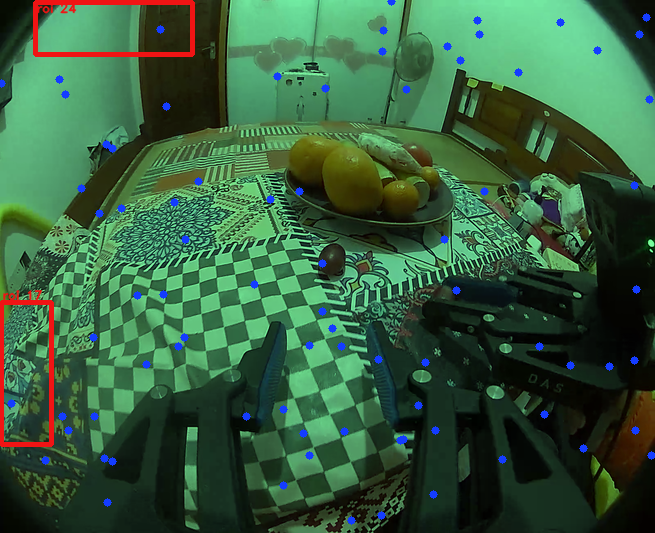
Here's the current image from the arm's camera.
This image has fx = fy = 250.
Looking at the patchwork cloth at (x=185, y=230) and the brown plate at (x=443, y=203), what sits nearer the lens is the patchwork cloth.
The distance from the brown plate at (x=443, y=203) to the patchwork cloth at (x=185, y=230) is 277 mm.
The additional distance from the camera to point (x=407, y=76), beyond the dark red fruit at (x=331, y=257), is 1241 mm.
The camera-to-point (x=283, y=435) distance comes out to 105 mm.
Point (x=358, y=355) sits 144 mm from the camera.
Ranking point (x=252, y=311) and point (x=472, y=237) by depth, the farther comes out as point (x=472, y=237).
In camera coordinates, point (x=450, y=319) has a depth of 139 mm.
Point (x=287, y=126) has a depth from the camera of 1096 mm.
